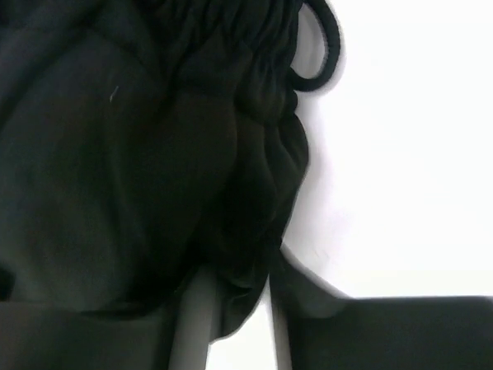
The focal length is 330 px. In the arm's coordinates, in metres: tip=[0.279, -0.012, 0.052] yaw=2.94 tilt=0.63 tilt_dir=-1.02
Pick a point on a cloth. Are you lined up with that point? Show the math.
Cloth: at (244, 288)
Going straight down, the gripper lands at: (242, 240)
Gap right in the picture ≈ 0.009 m
Gap up in the picture ≈ -0.013 m
Picture right, in the arm's axes = (cos(yaw), sin(yaw)) = (cos(2.94), sin(2.94)) = (-0.980, 0.200)
Picture up, in the arm's axes = (-sin(yaw), cos(yaw)) = (-0.200, -0.980)
Move = gap right × picture right + gap up × picture up = 0.009 × (-0.980, 0.200) + (-0.013) × (-0.200, -0.980) = (-0.006, 0.015) m
Target = tip + move = (0.279, -0.012) + (-0.006, 0.015) = (0.273, 0.003) m
Distance to move = √((-0.006)² + 0.015²) = 0.016 m
Lined up (within 0.02 m)? 0.016 < 0.02, so yes
